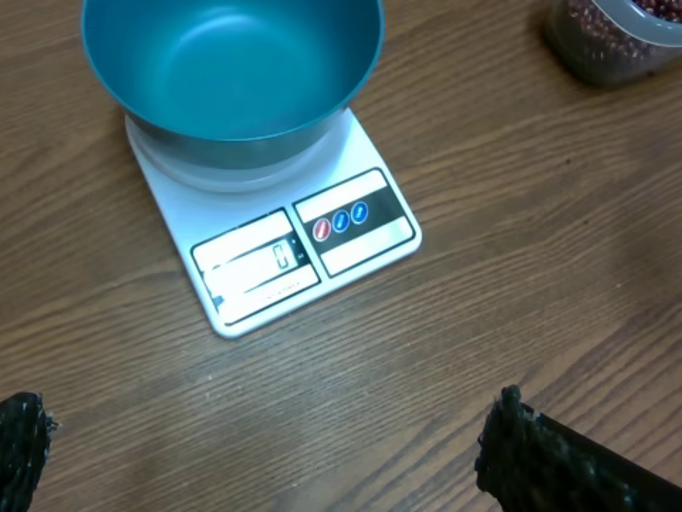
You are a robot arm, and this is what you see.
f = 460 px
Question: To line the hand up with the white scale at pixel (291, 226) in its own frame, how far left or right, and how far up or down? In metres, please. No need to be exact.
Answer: right by 0.01, down by 0.04

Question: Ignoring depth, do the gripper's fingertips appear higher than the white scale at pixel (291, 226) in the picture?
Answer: no

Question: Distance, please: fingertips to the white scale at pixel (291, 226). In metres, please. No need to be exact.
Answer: 0.21

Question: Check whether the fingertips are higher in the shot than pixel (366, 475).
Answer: yes

